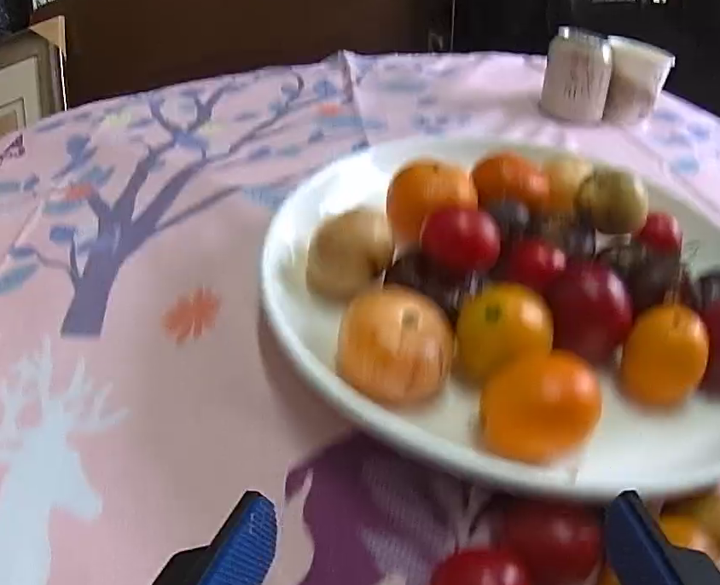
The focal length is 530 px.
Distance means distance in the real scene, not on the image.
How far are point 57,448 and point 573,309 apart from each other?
0.705 ft

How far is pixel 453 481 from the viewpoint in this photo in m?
0.169

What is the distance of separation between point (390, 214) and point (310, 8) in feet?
3.283

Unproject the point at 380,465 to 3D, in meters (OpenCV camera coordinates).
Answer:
(0.006, 0.060, 0.176)

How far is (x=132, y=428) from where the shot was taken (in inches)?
7.60

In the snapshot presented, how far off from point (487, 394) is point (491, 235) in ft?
0.238

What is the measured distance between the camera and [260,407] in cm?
20.0

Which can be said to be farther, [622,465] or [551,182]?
[551,182]

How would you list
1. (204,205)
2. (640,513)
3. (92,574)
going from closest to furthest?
1. (640,513)
2. (92,574)
3. (204,205)

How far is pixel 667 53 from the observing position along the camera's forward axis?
3.820 ft

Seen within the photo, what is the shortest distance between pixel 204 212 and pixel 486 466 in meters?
0.249

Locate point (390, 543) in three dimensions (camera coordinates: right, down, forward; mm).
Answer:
(8, 80, 155)

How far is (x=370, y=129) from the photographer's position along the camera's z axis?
43.0 centimetres

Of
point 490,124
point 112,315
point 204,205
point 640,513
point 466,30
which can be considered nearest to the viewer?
point 640,513

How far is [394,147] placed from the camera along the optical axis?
308 millimetres

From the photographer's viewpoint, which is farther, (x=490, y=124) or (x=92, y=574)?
(x=490, y=124)

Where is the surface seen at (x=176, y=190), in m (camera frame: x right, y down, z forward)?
(-0.129, -0.073, 0.348)

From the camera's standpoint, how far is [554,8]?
106.2 cm

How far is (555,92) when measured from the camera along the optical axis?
0.465 meters

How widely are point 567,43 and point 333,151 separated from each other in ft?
0.828

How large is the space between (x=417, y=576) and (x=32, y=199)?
396mm

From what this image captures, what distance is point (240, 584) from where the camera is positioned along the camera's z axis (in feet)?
0.308

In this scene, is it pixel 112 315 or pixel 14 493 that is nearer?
pixel 14 493
